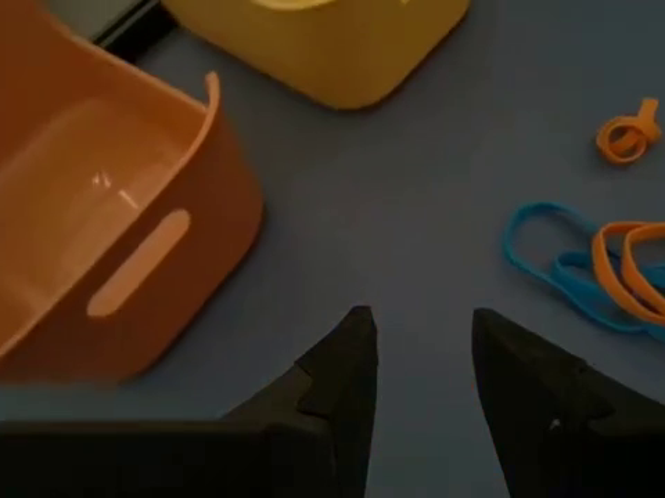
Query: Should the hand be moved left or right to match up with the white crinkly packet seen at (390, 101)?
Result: I can't spot any white crinkly packet.
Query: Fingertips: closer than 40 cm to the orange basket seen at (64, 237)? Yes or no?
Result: Yes
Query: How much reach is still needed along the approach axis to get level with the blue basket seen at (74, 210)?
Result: I can't find the blue basket in this picture.
